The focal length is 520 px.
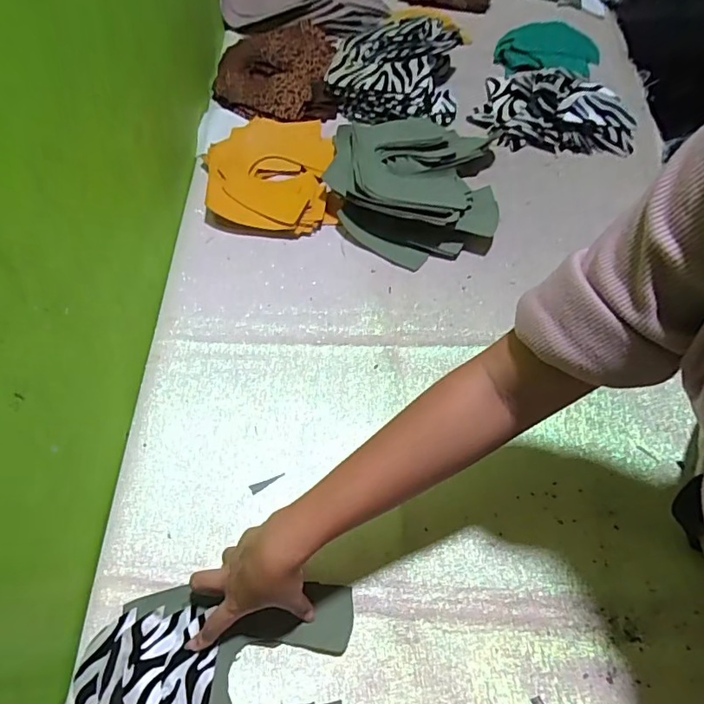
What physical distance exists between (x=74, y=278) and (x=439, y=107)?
20.58 inches

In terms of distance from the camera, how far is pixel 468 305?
1.969 feet

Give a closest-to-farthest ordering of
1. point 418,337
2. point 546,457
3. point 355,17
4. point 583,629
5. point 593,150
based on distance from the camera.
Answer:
point 583,629, point 546,457, point 418,337, point 593,150, point 355,17

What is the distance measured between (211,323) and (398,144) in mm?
318

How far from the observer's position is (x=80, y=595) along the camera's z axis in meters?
0.433

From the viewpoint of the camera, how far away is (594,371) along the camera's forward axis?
1.017 feet

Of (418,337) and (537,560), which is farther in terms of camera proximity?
(418,337)

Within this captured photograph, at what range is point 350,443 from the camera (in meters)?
0.525

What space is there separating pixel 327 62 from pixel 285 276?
0.365 m

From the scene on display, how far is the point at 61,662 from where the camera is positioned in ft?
1.319

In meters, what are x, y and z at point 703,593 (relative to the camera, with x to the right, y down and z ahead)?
(0.300, 0.208, 0.445)

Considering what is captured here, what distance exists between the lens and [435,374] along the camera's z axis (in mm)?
556

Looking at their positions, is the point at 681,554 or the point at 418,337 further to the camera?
the point at 418,337

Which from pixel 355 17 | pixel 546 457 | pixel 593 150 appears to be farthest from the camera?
pixel 355 17

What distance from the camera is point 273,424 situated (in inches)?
21.04

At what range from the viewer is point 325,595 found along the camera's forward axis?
0.445m

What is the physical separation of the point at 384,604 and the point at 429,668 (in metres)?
0.062

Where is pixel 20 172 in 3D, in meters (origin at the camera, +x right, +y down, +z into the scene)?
(-0.240, -0.129, 0.372)

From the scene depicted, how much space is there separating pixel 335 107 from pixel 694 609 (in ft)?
2.304

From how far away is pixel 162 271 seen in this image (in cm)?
60.2

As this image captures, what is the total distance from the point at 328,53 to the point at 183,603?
0.751m

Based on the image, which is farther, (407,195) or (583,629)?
(407,195)

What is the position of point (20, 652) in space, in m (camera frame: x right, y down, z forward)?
(-0.251, 0.227, 0.360)
